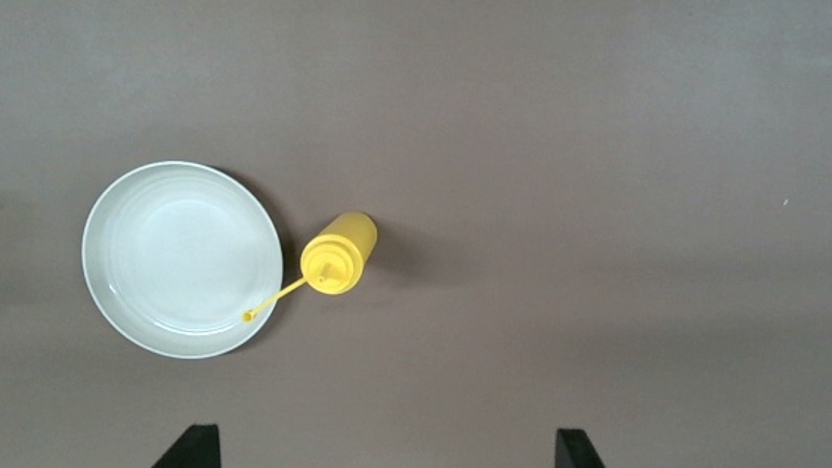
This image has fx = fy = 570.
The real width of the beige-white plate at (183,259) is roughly 19.9 cm.
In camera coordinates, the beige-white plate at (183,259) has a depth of 57.8 cm.
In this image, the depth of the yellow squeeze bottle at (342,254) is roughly 43.3 cm.
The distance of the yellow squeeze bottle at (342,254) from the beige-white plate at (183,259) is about 23.5 cm.
